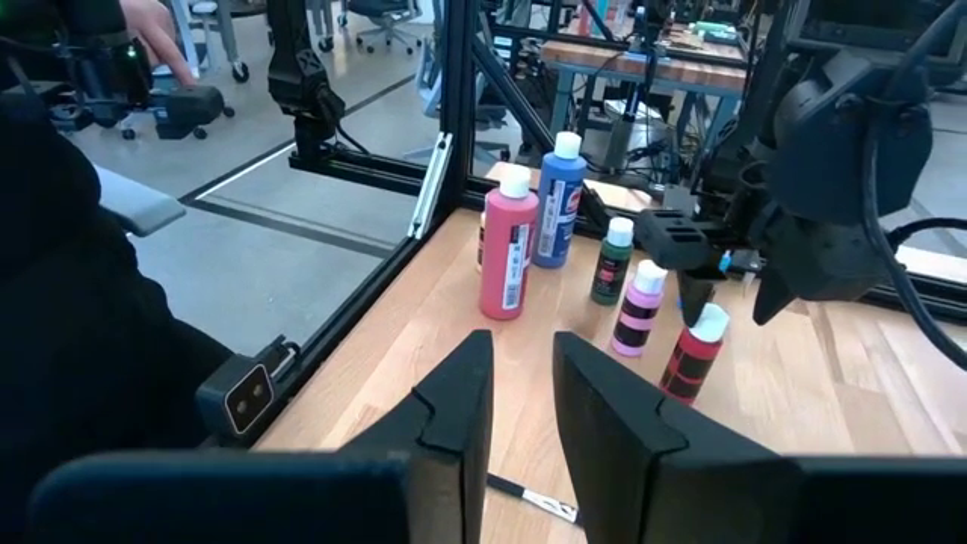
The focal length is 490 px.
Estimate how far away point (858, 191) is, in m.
0.238
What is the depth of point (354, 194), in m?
2.512
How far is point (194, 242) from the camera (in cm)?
205.2
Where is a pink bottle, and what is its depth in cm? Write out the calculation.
Position in the image: (511, 201)
Endpoints: (484, 241), (531, 243)
Span in the image = sqrt((531 - 484)**2 + (243 - 241)**2) = 47 px
Actual span ~ 4.6 cm
Depth = focal length * actual span / span in the image = 490 * 4.6 / 47 = 48.0 cm
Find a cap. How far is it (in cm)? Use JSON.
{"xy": [710, 327], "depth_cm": 40.1}
